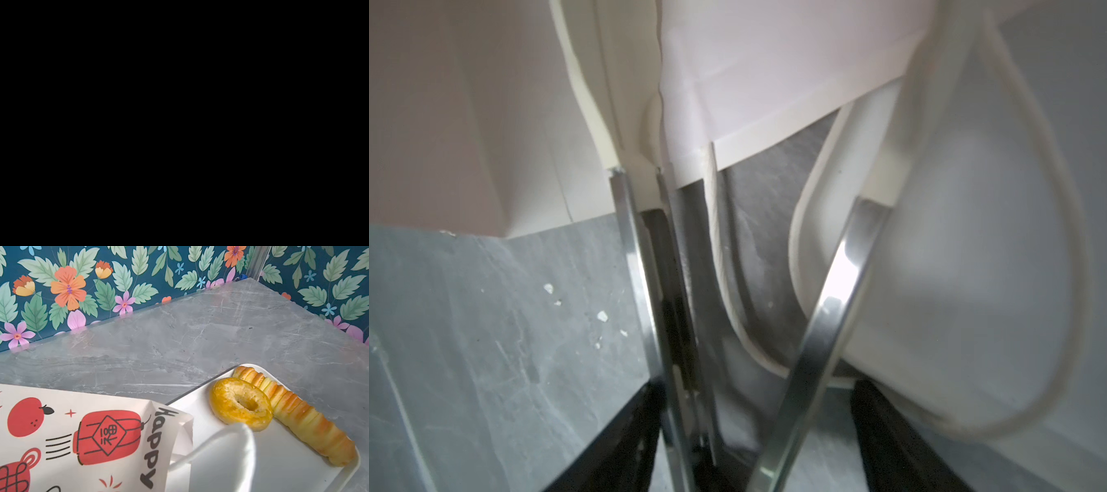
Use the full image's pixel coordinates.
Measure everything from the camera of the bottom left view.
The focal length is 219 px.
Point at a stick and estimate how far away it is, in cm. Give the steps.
Location: (301, 416)
Edges: (285, 425), (305, 401)
Size in pixels = √((305 - 285)² + (425 - 401)²) = 31 px
True size ≈ 4.7 cm
Depth = focal length × true size / size in pixels = 219 × 4.7 / 31 = 33.2 cm
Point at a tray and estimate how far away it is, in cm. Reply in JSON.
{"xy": [294, 490], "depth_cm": 29.4}
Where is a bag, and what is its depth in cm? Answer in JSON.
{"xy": [42, 456], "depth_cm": 16.9}
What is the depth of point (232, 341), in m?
0.491
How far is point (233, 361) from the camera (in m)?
0.448
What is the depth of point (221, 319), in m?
0.539
